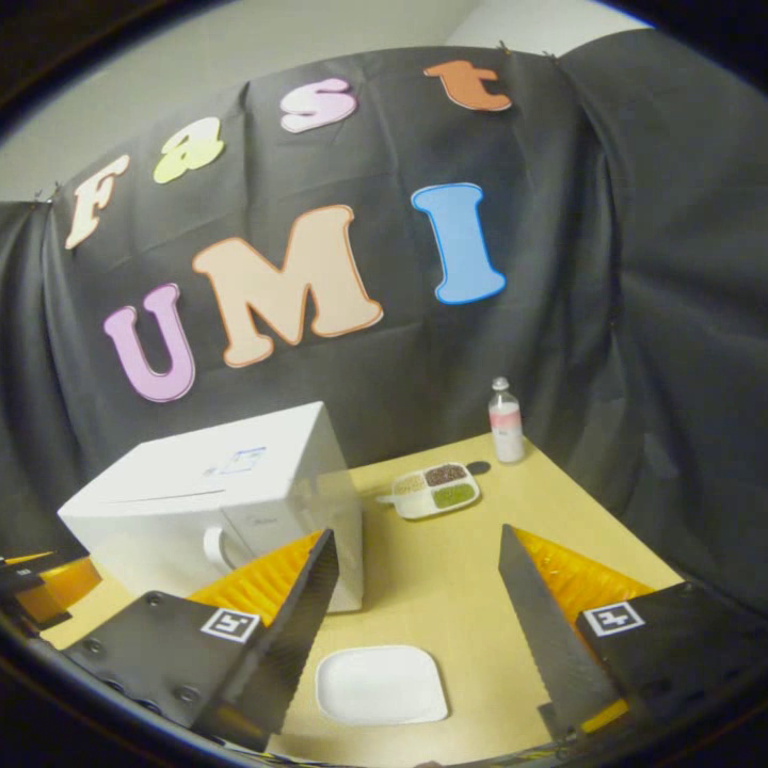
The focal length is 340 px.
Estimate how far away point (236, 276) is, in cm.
61.2
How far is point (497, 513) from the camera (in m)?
0.516
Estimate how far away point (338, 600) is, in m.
0.339
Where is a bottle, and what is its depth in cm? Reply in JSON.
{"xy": [506, 419], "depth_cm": 61.4}
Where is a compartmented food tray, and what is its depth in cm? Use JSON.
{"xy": [436, 489], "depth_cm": 61.1}
